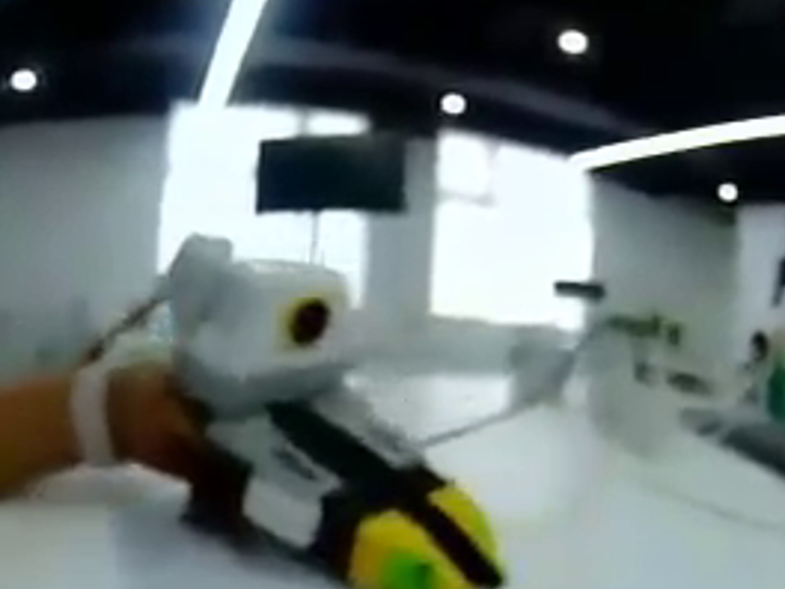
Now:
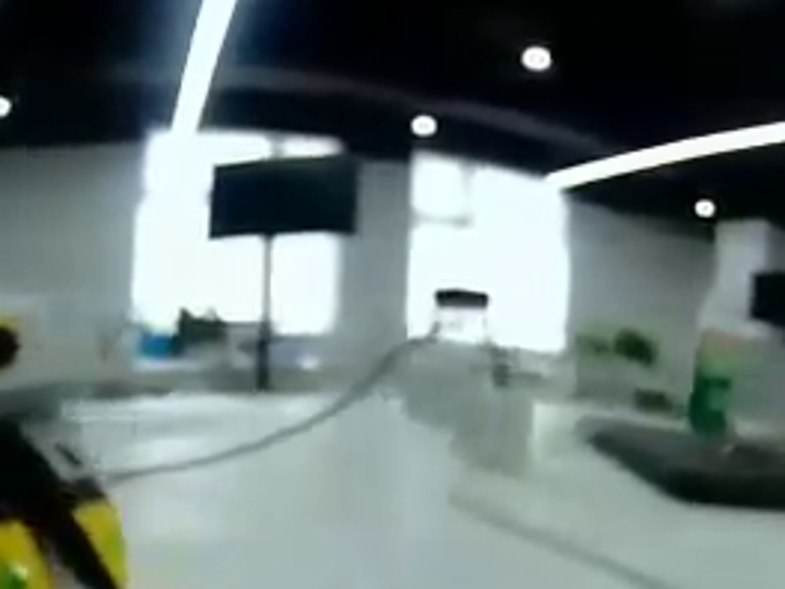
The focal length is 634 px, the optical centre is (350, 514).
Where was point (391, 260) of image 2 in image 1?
[420, 237]
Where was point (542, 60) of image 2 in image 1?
[578, 44]
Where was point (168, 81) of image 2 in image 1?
[198, 56]
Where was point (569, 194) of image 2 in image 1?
[593, 175]
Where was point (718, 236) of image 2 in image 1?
[739, 220]
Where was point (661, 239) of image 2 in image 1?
[682, 221]
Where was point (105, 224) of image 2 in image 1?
[131, 198]
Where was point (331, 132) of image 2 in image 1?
[360, 109]
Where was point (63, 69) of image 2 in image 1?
[94, 43]
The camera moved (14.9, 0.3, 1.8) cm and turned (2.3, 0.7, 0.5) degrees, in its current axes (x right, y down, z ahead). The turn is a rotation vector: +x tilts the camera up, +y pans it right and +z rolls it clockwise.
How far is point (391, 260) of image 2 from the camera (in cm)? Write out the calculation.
Same point in image 1: (420, 237)
Lens distortion: too large to triangulate
Depth ≈ 441.4 cm
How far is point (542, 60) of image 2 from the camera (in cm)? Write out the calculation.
Same point in image 1: (578, 44)
Lens distortion: too large to triangulate
Depth ≈ 287.0 cm
